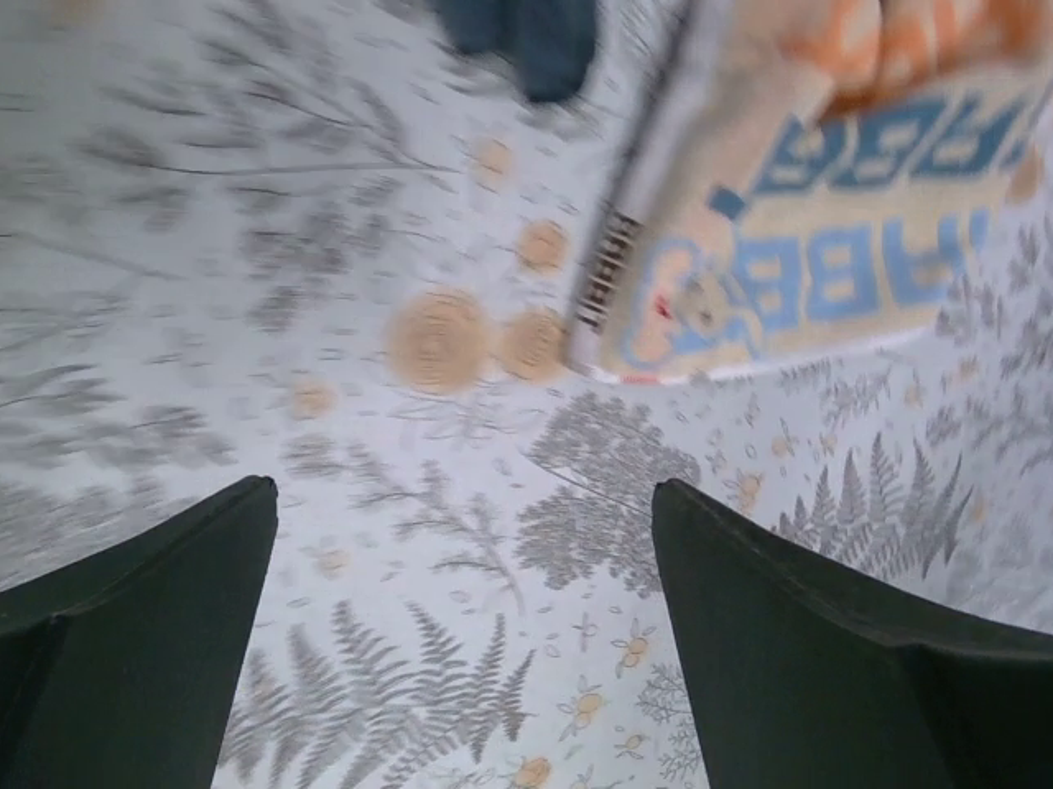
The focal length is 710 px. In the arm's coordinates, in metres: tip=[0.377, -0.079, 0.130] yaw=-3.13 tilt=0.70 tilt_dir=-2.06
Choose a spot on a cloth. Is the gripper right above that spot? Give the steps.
Cloth: at (798, 222)
Spot straight below the gripper: (341, 370)
Error right in the picture ≈ 0.190 m
Error up in the picture ≈ 0.052 m
Picture right, in the arm's axes = (cos(yaw), sin(yaw)) = (cos(-3.13), sin(-3.13)) = (-1.000, -0.012)
Picture up, in the arm's axes = (-sin(yaw), cos(yaw)) = (0.012, -1.000)
Move = error right × picture right + error up × picture up = 0.190 × (-1.000, -0.012) + 0.052 × (0.012, -1.000) = (-0.189, -0.054) m
Target = tip + move = (0.377, -0.079) + (-0.189, -0.054) = (0.188, -0.133) m
Distance to move = √((-0.189)² + (-0.054)²) = 0.197 m
Lined up (within 0.02 m)? 0.197 ≥ 0.02, so no
